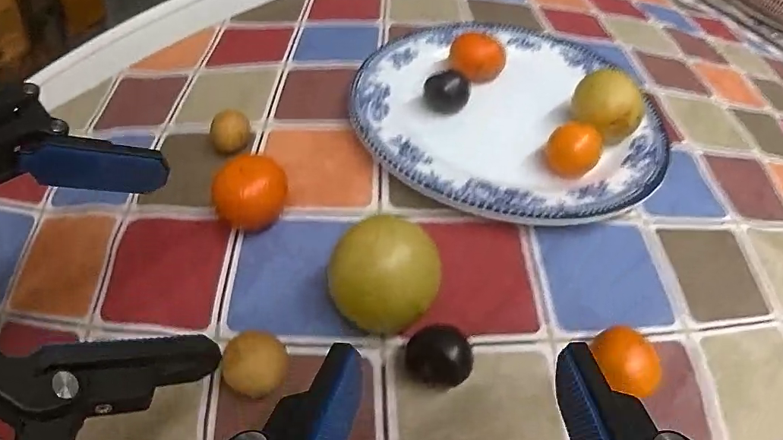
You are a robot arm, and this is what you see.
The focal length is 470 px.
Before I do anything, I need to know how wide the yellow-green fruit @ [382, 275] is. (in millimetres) Best guess: 47 millimetres.
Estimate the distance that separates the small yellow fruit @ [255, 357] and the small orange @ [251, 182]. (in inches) roughly 3.4 inches
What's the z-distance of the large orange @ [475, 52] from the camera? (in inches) 12.2 inches.
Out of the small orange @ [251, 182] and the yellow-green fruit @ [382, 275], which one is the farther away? Probably the small orange.
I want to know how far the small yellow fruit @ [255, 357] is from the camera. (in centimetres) It's 16.1 centimetres away.
